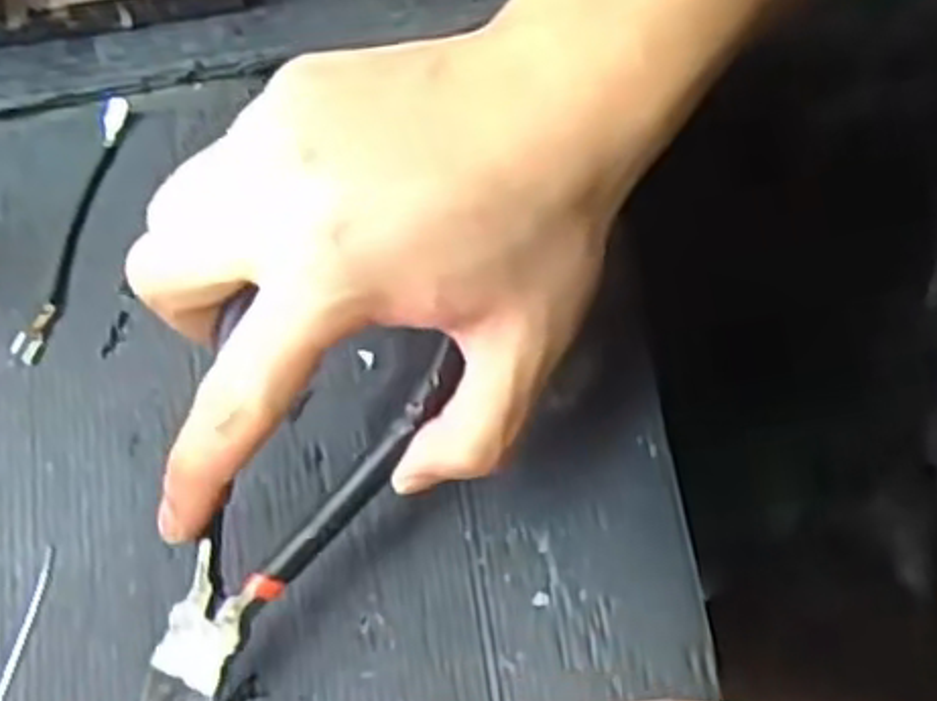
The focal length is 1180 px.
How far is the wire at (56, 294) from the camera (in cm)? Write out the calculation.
Opposite edges: (126, 99), (22, 364)
Actual size ≈ 9.6 cm
Size in pixels = √((126 − 22)² + (364 − 99)²) = 285 px
Distance = focal length × actual size ÷ size in pixels = 1180 × 9.6 ÷ 285 = 39.7 cm
